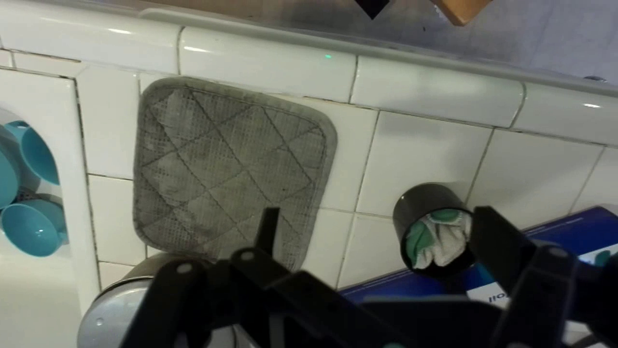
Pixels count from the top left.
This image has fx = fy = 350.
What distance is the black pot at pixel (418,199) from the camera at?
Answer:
353 mm
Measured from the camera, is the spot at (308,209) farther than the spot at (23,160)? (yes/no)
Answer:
No
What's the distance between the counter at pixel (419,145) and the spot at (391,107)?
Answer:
49 mm
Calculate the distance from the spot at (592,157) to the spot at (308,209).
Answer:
289 mm
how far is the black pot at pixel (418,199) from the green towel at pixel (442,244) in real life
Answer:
51 mm
